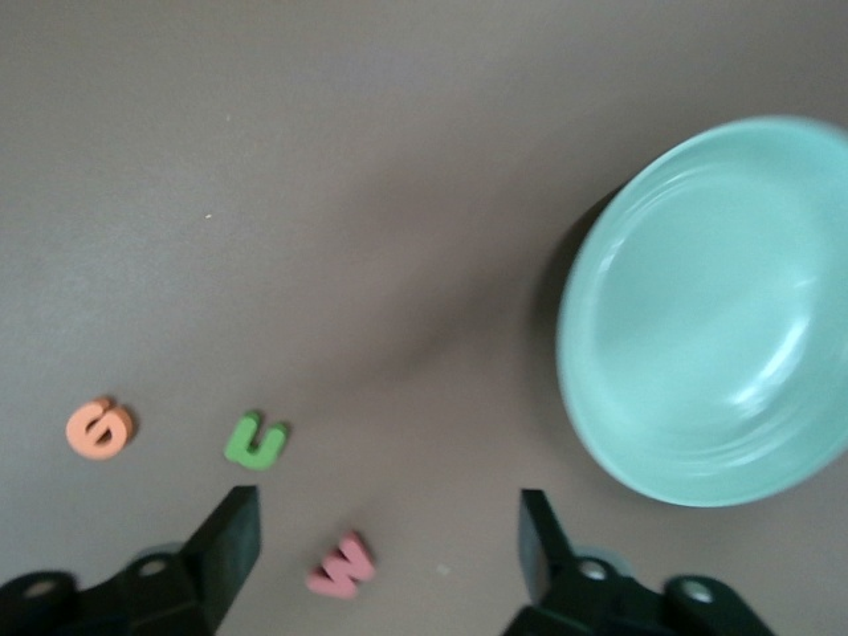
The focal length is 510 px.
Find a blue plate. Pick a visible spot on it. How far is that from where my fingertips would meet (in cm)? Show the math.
Where the fingertips would meet: at (393, 506), depth ≈ 16.4 cm
Blue plate: at (702, 337), depth ≈ 27.5 cm
Ahead = object depth - fingertip depth = 27.5 - 16.4 = 11.1 cm
Right of the fingertips ≈ 15.9 cm
Down from the fingertips ≈ -5.1 cm
Straight-line distance = sqrt(ahead^2 + right^2 + down^2) = sqrt(11.1^2 + 15.9^2 + (-5.1)^2) = 20.1 cm
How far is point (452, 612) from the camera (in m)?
0.29
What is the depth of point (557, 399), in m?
0.27
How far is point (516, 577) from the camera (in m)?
0.29
